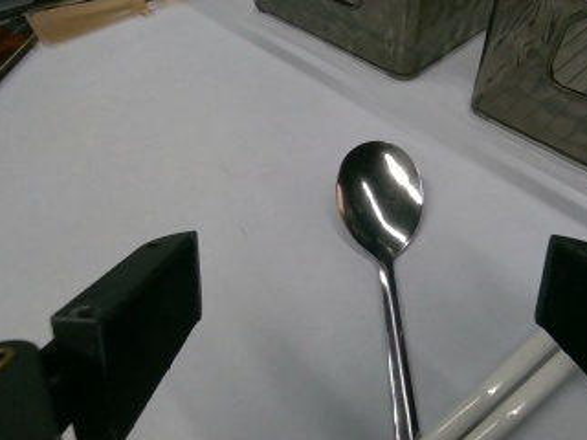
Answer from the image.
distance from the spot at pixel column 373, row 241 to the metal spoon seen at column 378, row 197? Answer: Approximately 1.9 centimetres
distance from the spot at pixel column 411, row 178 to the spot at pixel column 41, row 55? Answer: Approximately 27.7 centimetres
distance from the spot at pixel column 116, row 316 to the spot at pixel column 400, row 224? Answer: Approximately 11.7 centimetres
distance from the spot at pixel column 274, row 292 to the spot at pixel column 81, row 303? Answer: Approximately 9.2 centimetres
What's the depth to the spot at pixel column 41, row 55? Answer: Approximately 29.3 centimetres
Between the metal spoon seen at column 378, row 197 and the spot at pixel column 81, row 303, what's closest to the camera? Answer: The spot at pixel column 81, row 303
